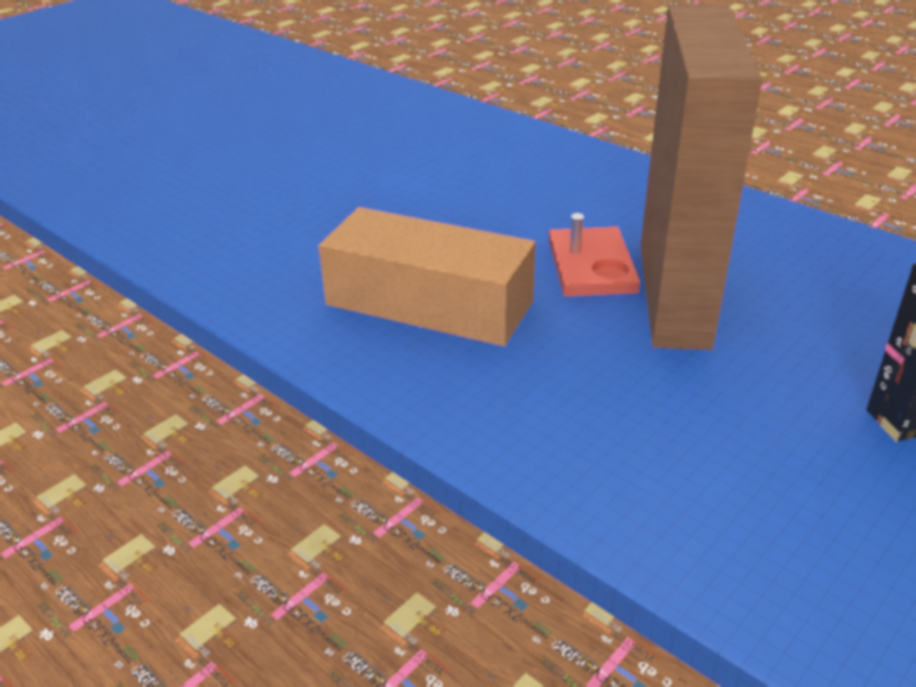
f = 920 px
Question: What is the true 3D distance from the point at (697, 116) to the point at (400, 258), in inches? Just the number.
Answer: 10

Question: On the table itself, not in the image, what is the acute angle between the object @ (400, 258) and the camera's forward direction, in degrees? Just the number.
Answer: 66

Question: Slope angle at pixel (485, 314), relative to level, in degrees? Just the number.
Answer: 90

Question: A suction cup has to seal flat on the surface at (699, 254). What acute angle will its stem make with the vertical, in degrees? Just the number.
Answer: 90

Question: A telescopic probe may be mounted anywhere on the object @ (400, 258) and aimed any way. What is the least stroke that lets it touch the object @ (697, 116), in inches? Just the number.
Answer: 4

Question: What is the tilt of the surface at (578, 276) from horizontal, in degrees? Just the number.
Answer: 2

